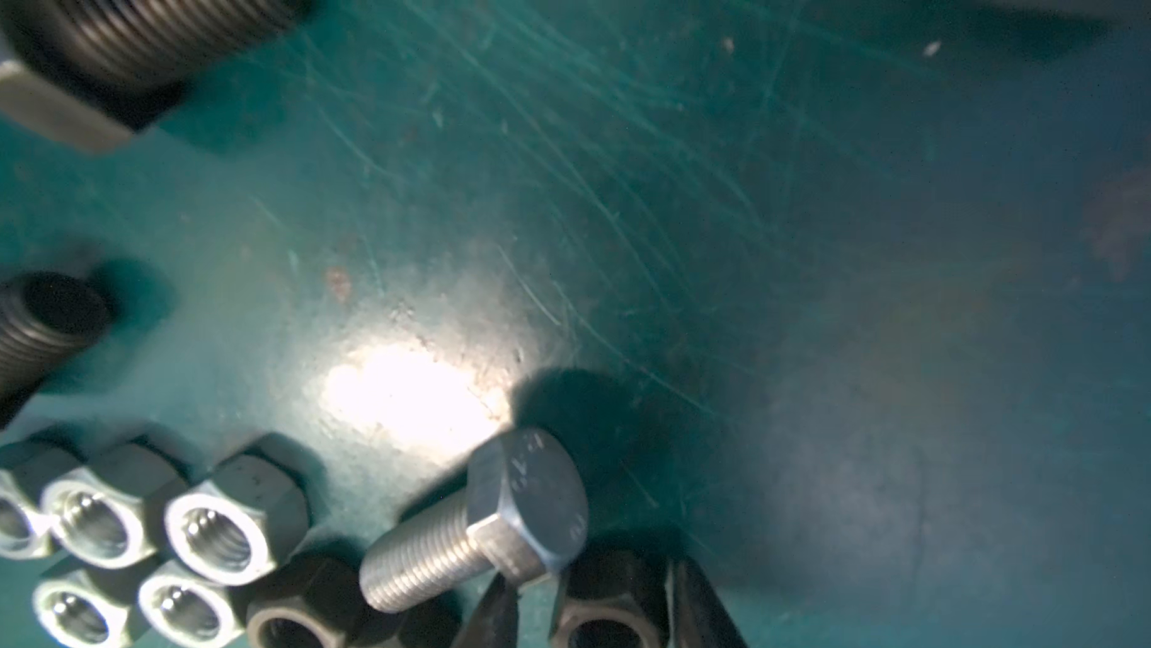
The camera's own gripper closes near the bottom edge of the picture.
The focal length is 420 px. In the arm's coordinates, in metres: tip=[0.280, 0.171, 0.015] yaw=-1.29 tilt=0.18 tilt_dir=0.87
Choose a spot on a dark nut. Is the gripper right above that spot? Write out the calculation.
Dark nut: at (609, 634)
Going straight down, the gripper lands at: (597, 612)
Gap right in the picture: about 0.003 m
Gap up in the picture: about -0.001 m
Picture right, in the arm's axes = (cos(yaw), sin(yaw)) = (cos(-1.29), sin(-1.29)) = (0.277, -0.961)
Picture up, in the arm's axes = (-sin(yaw), cos(yaw)) = (0.961, 0.277)
Move = gap right * picture right + gap up * picture up = 0.003 * (0.277, -0.961) + (-0.001) * (0.961, 0.277) = (0.000, -0.003) m
Target = tip + move = (0.280, 0.171) + (0.000, -0.003) = (0.280, 0.168) m
Distance to move = sqrt(0.000^2 + (-0.003)^2) = 0.003 m
Lined up (within 0.02 m)? 0.003 < 0.02, so yes
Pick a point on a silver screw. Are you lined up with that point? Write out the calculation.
Silver screw: at (509, 524)
Going straight down, the gripper lands at: (597, 612)
Gap right in the picture: about -0.014 m
Gap up in the picture: about 0.033 m
Picture right, in the arm's axes = (cos(yaw), sin(yaw)) = (cos(-1.29), sin(-1.29)) = (0.277, -0.961)
Picture up, in the arm's axes = (-sin(yaw), cos(yaw)) = (0.961, 0.277)
Move = gap right * picture right + gap up * picture up = -0.014 * (0.277, -0.961) + 0.033 * (0.961, 0.277) = (0.028, 0.023) m
Target = tip + move = (0.280, 0.171) + (0.028, 0.023) = (0.308, 0.194) m
Distance to move = sqrt(0.028^2 + 0.023^2) = 0.036 m
Lined up (within 0.02 m)? 0.036 >= 0.02, so no
